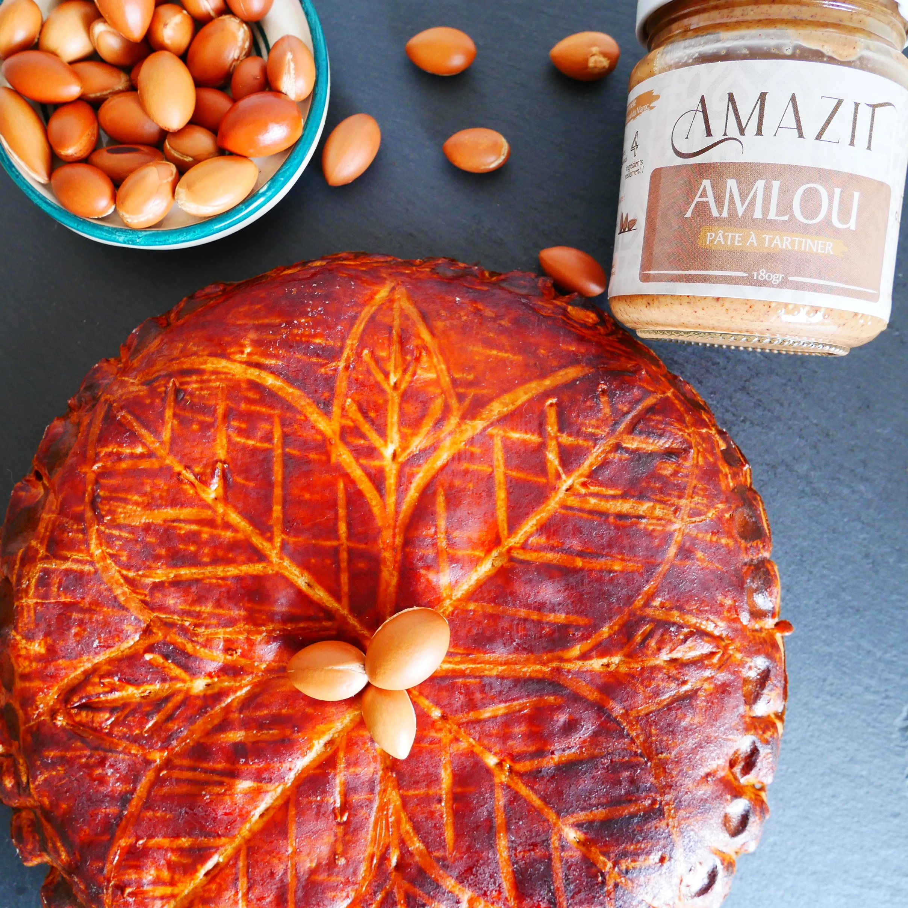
depth at the argan nut at (407, 648) (mm)	292
length of the argan nut at (407, 648) (mm)	26
the argan nut at (407, 648) width, estimated (mm)	19
